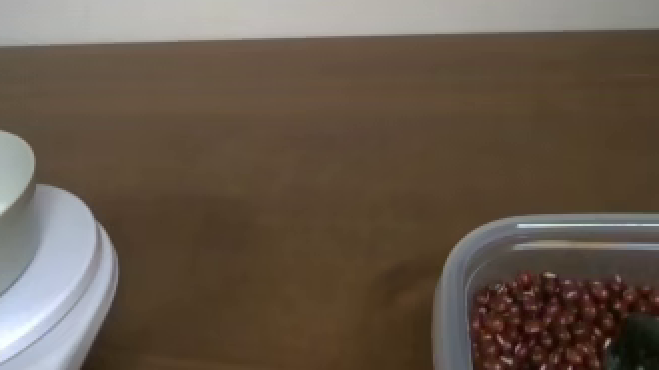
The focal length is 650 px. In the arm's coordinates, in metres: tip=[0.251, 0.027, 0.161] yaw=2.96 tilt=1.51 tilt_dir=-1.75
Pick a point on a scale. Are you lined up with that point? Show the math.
Scale: at (41, 323)
Going straight down, the gripper lands: below the picture
Error right in the picture ~ -0.136 m
Error up in the picture ~ 0.146 m
Picture right, in the arm's axes = (cos(yaw), sin(yaw)) = (cos(2.96), sin(2.96)) = (-0.984, 0.181)
Picture up, in the arm's axes = (-sin(yaw), cos(yaw)) = (-0.181, -0.984)
Move = error right * picture right + error up * picture up = -0.136 * (-0.984, 0.181) + 0.146 * (-0.181, -0.984) = (0.107, -0.168) m
Goal = tip + move = (0.251, 0.027) + (0.107, -0.168) = (0.358, -0.141) m
Length of the move = sqrt(0.107**2 + (-0.168)**2) = 0.199 m
Lined up (within 0.02 m)? 0.199 >= 0.02, so no
